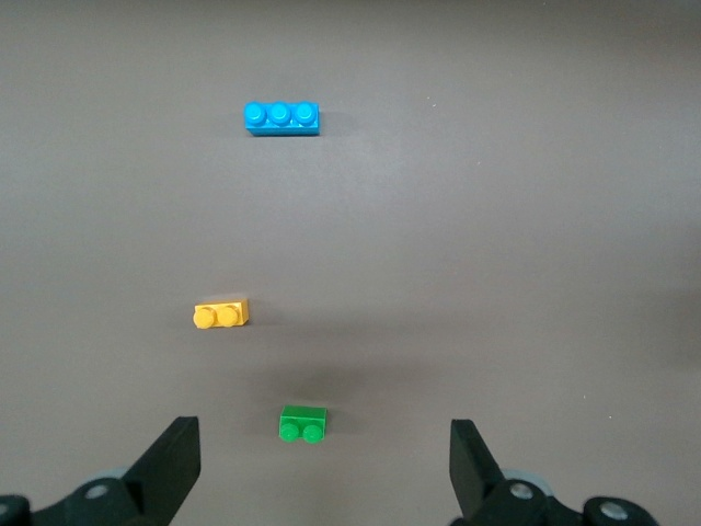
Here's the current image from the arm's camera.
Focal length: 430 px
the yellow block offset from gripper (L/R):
Left by 15.9 cm
